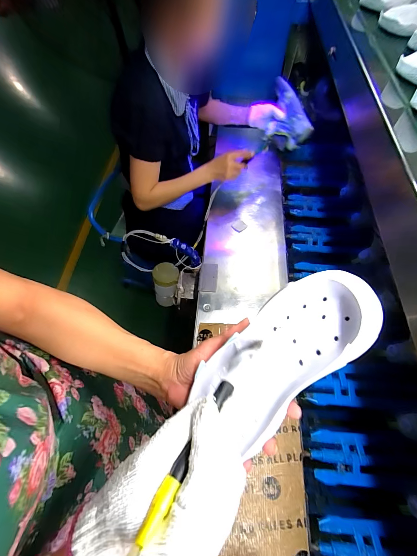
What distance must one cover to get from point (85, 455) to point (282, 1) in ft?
4.288

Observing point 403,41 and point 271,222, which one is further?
point 271,222

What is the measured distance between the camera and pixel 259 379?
24.9 centimetres

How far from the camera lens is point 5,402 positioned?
191mm

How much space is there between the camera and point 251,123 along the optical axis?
936 millimetres

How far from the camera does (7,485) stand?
161mm

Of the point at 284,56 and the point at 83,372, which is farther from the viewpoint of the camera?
the point at 284,56

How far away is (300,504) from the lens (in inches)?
18.32

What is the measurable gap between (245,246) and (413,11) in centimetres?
61.9

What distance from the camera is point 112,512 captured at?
18.0 centimetres

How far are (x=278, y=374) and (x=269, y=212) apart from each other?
2.137 ft

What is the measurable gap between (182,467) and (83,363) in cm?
21.0

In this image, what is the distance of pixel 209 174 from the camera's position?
741 millimetres

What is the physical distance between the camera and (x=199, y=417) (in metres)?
0.191

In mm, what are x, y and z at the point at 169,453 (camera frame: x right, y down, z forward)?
(-29, 130, 190)

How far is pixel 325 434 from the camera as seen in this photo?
1.816 ft

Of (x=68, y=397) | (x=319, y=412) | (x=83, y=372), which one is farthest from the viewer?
(x=319, y=412)

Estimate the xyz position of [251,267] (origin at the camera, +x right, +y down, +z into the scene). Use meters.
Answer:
(0.119, -0.030, 0.715)

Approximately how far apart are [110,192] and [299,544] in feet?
3.939

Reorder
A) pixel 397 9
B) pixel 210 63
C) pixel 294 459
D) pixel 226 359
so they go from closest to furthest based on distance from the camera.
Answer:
1. pixel 226 359
2. pixel 294 459
3. pixel 397 9
4. pixel 210 63

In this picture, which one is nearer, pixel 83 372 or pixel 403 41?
pixel 83 372

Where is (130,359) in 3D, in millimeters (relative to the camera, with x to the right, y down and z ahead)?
(-96, 101, 317)

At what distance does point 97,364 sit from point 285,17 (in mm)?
1260
